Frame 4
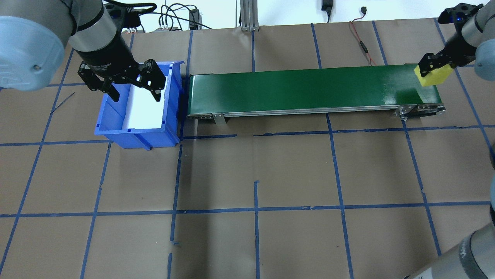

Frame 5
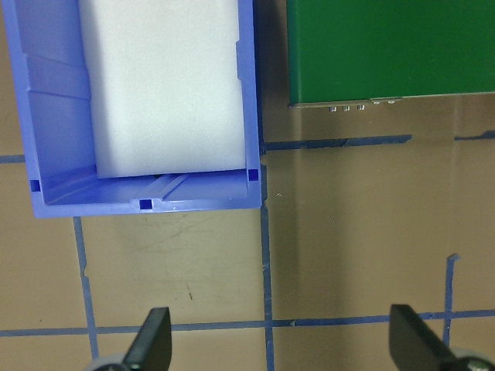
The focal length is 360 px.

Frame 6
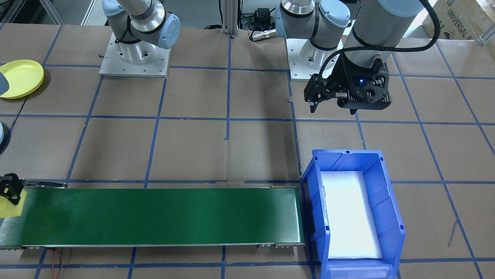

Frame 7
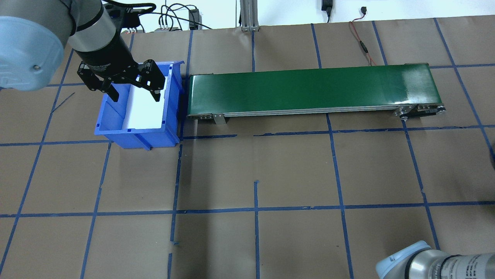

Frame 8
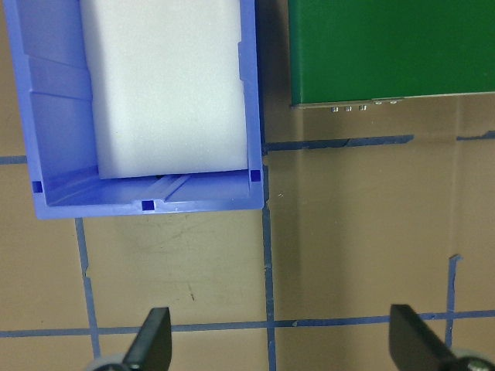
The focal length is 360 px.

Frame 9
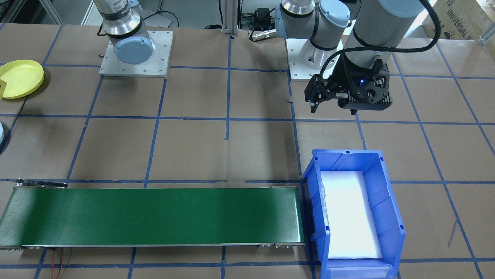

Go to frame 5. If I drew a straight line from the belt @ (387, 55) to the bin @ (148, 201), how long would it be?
Best guess: 269 mm.
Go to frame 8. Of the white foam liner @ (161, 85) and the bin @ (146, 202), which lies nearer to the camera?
The bin is in front.
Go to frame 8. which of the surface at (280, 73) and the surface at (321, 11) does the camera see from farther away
The surface at (280, 73) is more distant.
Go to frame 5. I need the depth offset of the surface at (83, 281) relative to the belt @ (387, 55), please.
The surface at (83, 281) sits 128 mm further back.
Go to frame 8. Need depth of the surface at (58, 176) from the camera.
Around 337 mm.
